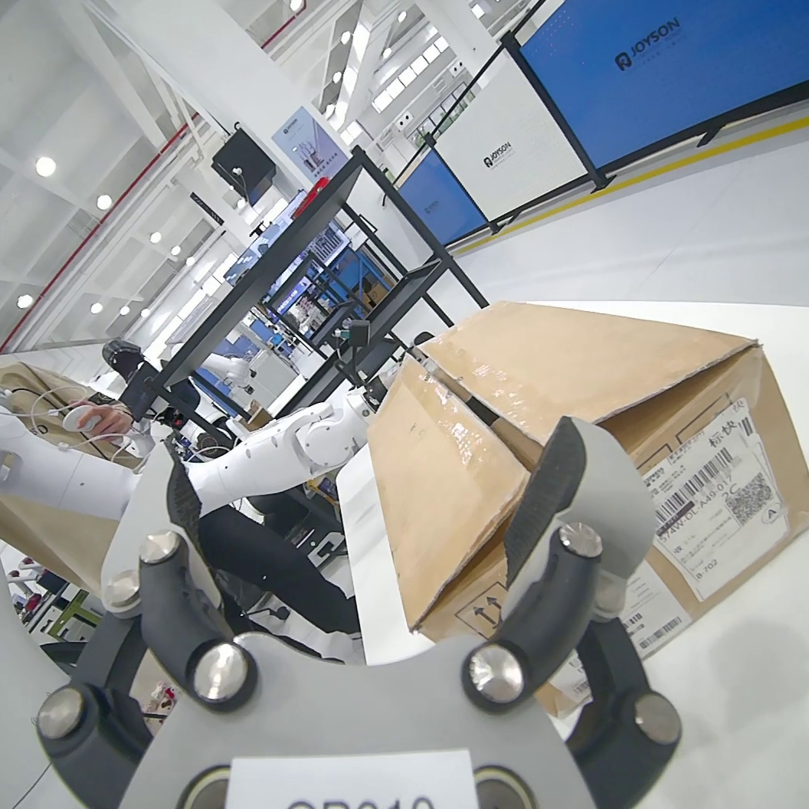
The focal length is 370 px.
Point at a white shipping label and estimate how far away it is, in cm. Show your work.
Position in the image: (715, 496)
Endpoints: (660, 548), (768, 463)
Size in the image = sqrt((768 - 660)**2 + (548 - 463)**2) = 137 px
Actual size ~ 8.1 cm
Depth = focal length * actual size / size in the image = 370 * 8.1 / 137 = 21.9 cm
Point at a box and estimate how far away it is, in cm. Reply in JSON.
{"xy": [696, 405], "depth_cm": 18.2}
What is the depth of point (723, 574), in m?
0.230
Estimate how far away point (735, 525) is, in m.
0.215
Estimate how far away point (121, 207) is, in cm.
464.8
